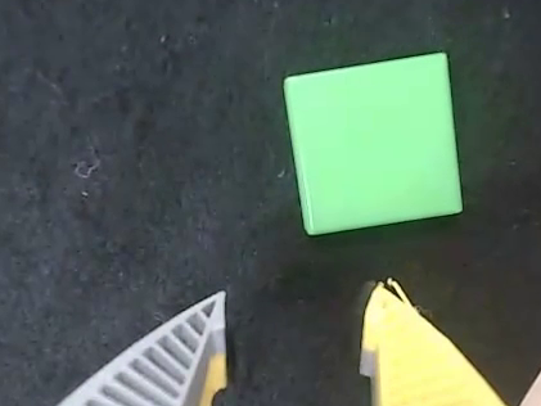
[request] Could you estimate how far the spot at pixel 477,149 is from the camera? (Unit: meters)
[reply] 0.138 m
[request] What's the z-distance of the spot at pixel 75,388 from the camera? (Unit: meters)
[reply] 0.147 m
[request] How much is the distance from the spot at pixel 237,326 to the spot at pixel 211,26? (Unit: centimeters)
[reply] 7.2 cm
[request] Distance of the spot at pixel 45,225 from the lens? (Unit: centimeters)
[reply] 13.9 cm
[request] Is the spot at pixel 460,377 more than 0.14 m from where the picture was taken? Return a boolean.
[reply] false
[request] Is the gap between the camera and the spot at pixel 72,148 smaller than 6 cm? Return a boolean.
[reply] false
